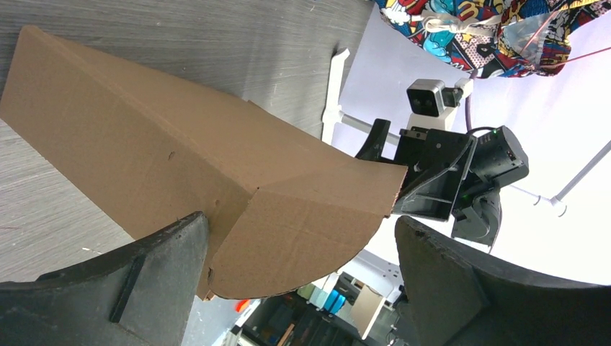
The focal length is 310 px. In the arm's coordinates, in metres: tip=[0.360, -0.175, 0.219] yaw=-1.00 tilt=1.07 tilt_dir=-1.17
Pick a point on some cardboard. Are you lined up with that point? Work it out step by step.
Cardboard: pixel (166, 148)
Where the gripper would land if lowered straight down: (29, 74)
Offset right in the picture ≈ -0.008 m, after correcting for the viewing angle (in raw pixels, the point is right of the landing spot)
Offset up in the picture ≈ 0.013 m, after correcting for the viewing angle (in raw pixels, the point is below the landing spot)
Picture right, in the arm's axes = (cos(yaw), sin(yaw)) = (cos(-1.00), sin(-1.00)) = (0.540, -0.841)
Picture up, in the arm's axes = (-sin(yaw), cos(yaw)) = (0.841, 0.540)
Move = offset right * picture right + offset up * picture up = -0.008 * (0.540, -0.841) + 0.013 * (0.841, 0.540) = (0.007, 0.014) m
New position = tip + move = (0.360, -0.175) + (0.007, 0.014) = (0.367, -0.161) m
Distance to move = sqrt(0.007^2 + 0.014^2) = 0.016 m
Lined up (within 0.02 m)? 0.016 < 0.02, so yes
